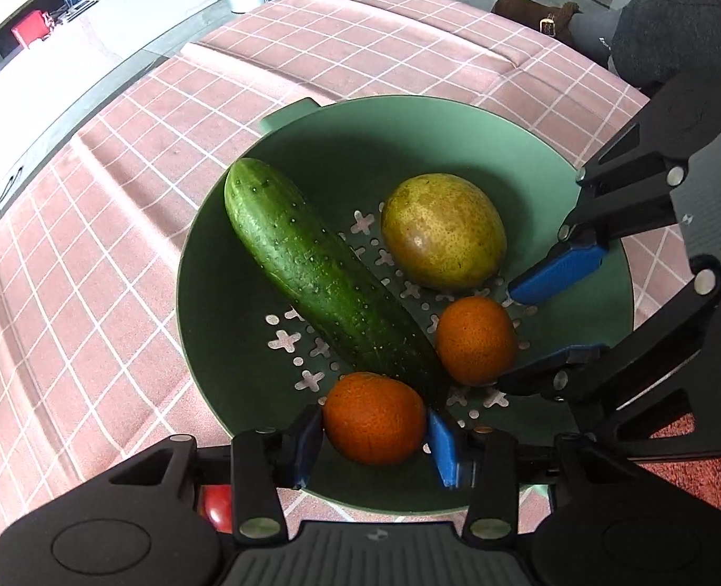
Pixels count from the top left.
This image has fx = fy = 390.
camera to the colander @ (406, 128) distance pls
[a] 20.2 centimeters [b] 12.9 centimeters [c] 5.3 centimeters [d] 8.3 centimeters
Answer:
a
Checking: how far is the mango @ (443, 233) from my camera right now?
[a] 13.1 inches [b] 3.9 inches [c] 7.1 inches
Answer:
c
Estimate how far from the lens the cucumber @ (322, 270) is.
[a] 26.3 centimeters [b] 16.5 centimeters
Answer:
b
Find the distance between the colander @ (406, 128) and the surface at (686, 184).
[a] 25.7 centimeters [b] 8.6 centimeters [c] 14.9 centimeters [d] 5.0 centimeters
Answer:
c
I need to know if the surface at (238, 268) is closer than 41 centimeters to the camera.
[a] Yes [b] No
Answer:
a
